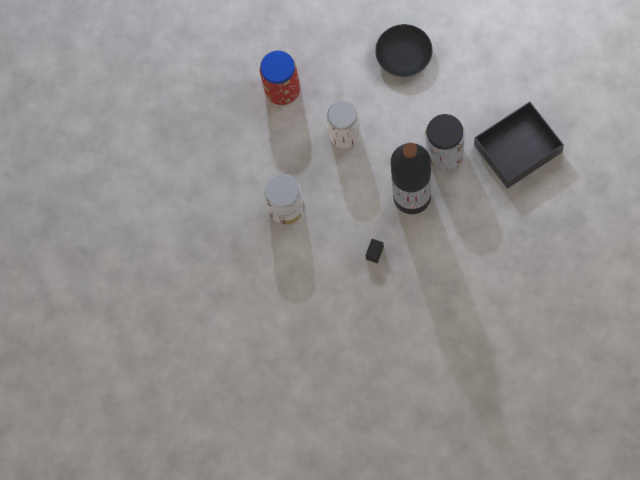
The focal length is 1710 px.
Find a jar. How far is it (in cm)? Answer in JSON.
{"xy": [343, 124], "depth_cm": 388.9}
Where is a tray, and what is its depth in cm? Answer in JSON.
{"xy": [518, 144], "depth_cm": 398.1}
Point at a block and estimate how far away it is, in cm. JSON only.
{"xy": [374, 251], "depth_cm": 389.1}
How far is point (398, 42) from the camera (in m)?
4.08
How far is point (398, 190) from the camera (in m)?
3.82
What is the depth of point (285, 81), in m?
3.93
